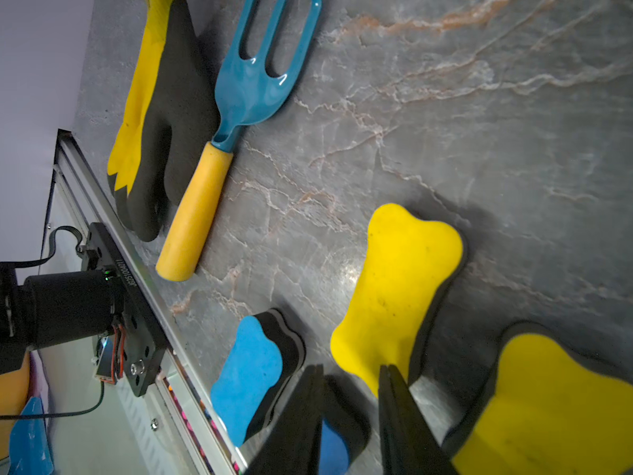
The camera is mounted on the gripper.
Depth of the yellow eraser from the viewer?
Roughly 9.9 cm.
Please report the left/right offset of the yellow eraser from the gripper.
Right: 2.0 cm.
